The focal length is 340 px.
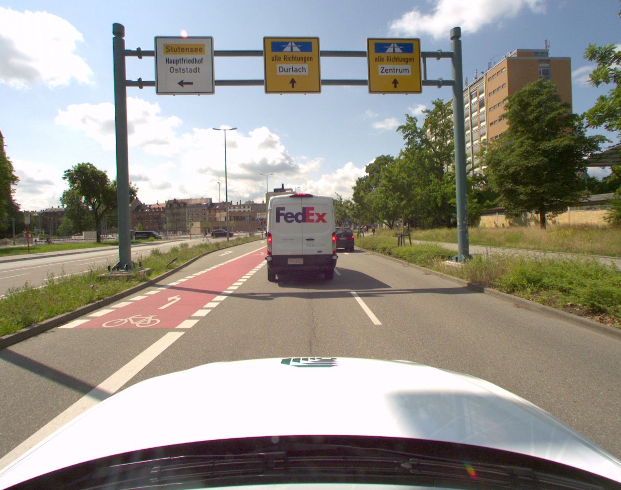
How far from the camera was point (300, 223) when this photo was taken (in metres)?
9.33

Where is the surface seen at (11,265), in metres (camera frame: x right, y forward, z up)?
(-19.27, 21.57, -1.27)

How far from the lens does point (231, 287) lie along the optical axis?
921cm

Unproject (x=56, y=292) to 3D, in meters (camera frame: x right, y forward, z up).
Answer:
(-5.55, 7.37, -1.01)

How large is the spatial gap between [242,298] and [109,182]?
1896 inches

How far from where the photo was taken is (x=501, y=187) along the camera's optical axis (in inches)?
986

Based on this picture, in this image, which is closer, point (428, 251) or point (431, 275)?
point (431, 275)

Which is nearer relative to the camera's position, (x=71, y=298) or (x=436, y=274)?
(x=71, y=298)

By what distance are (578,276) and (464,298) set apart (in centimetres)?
200

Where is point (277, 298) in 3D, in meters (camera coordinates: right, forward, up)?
(-0.77, 7.77, -1.17)

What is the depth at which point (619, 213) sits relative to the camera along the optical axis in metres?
26.4

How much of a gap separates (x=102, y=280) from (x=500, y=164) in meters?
26.5

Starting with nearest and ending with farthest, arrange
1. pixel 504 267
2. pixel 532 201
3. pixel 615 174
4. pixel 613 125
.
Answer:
1. pixel 613 125
2. pixel 504 267
3. pixel 532 201
4. pixel 615 174

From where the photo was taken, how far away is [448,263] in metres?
11.2

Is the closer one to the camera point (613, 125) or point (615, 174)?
point (613, 125)

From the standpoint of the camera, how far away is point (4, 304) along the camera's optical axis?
21.4 feet

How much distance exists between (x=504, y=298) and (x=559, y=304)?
1131 mm

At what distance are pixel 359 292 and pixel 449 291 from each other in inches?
84.7

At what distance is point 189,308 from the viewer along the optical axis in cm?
674

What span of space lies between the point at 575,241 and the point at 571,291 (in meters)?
13.3

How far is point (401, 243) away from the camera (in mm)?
17517

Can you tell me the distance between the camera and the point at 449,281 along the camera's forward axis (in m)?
9.71

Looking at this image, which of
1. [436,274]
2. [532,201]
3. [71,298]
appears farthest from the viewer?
[532,201]
